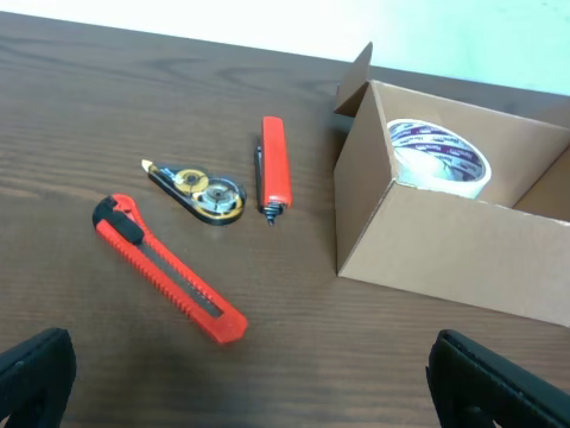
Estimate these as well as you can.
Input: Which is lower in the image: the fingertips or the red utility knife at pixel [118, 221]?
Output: the fingertips
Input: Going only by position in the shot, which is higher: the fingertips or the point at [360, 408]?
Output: the fingertips
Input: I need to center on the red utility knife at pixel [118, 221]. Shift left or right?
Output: left
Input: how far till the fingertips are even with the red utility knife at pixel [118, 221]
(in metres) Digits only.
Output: 0.176
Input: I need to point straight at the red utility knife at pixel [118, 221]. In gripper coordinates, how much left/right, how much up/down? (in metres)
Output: left by 0.094, down by 0.054
